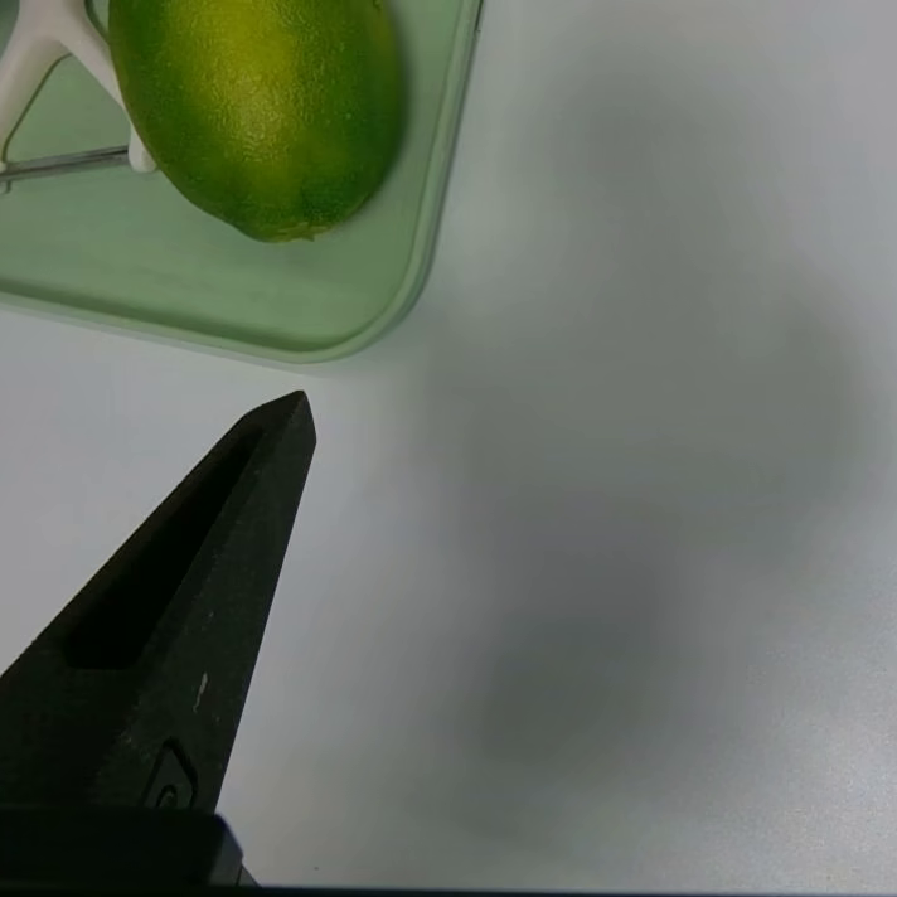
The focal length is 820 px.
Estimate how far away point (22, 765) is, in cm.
6.2
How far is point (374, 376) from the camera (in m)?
0.233
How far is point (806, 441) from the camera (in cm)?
20.5
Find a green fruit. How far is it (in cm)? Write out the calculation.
Position in the image: (261, 79)
Opposite edges: (131, 120), (402, 120)
Span in pixels = 402 − 131 = 271 px
Real span ≈ 6.3 cm
Distance from the camera = focal length × real span / span in pixels = 820 × 6.3 / 271 = 19.1 cm
